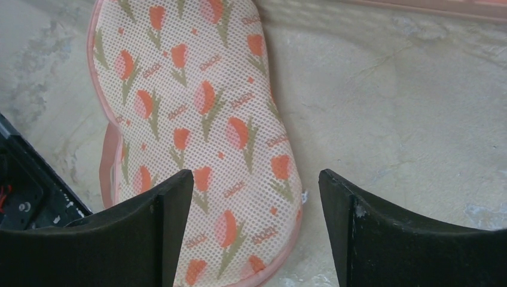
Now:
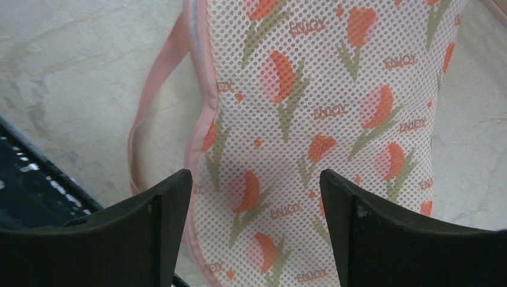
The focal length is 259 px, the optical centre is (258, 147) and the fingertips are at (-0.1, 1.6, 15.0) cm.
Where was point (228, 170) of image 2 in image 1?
[132, 168]
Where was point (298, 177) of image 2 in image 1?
[173, 163]
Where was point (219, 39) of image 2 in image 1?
[108, 95]
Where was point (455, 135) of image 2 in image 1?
[331, 98]
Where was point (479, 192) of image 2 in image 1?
[391, 143]
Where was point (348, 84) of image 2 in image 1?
[183, 90]
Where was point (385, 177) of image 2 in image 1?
[239, 147]
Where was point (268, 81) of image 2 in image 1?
[139, 108]
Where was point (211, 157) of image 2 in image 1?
[124, 164]
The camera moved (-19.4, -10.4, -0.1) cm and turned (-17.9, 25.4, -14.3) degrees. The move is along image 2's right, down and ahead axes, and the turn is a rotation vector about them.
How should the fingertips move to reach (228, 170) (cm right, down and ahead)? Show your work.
Same point in image 1: (132, 168)
Lens distortion: small
Corrected for the turn = (132, 168) rotated by (17.9, -25.4, 14.3) degrees = (-70, 7)
Disparity in x = -70 - 228 = -298 px
Pixels from centre = -70 - 258 = -328 px
Depth = (focal length × move right - pixels from centre × move ahead) / disparity = (259 × (-19.4) - (-328) × (-0.1)) / (-298) = (-5024.6 - 32.8) / (-298) = -5057.4 / (-298) = 17.0 cm
Right of the camera = (x - centre x) × depth / focal length = (228 - 258) × 17.0 / 259 = -2.0 cm
Down from the camera = (y - centre y) × depth / focal length = (170 - 147) × 17.0 / 259 = 1.5 cm
Offset = (right, down, depth) - fingertips = (-2.0, 1.5, 17.0) - (-0.1, 1.6, 15.0) = (-1.9, -0.1, 2.0) cm
Is that point where the fingertips would close? maybe
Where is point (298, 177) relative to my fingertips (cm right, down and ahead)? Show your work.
Same point in image 1: (173, 163)
Lens distortion: small
Corrected for the turn = (173, 163) rotated by (17.9, -25.4, 14.3) degrees = (12, 23)
Disparity in x = 12 - 298 = -286 px
Pixels from centre = 12 - 258 = -246 px
Depth = (focal length × move right - pixels from centre × move ahead) / disparity = (259 × (-19.4) - (-246) × (-0.1)) / (-286) = (-5024.6 - 24.6) / (-286) = -5049.2 / (-286) = 17.7 cm
Right of the camera = (x - centre x) × depth / focal length = (298 - 258) × 17.7 / 259 = 2.7 cm
Down from the camera = (y - centre y) × depth / focal length = (177 - 147) × 17.7 / 259 = 2.1 cm
Offset = (right, down, depth) - fingertips = (2.7, 2.1, 17.7) - (-0.1, 1.6, 15.0) = (2.8, 0.5, 2.7) cm
Is that point where the fingertips would close? no
